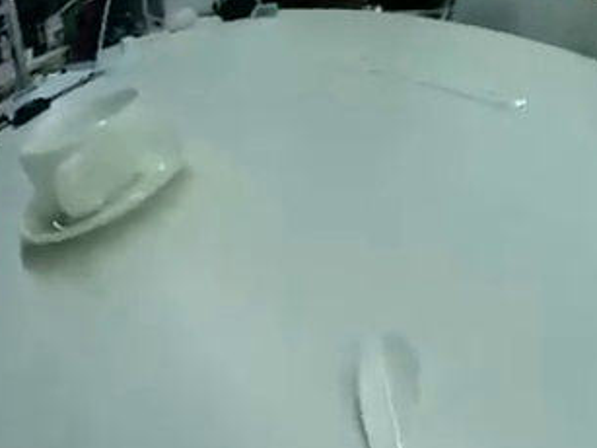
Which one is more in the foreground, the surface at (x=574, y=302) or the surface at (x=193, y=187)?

The surface at (x=574, y=302).

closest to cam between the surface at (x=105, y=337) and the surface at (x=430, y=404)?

The surface at (x=430, y=404).

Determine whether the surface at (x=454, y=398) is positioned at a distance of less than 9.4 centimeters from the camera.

No.

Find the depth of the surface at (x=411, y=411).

13.5 centimeters.

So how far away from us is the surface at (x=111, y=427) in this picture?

14.7 centimeters.

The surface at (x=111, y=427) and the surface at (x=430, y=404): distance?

13.3 centimeters.

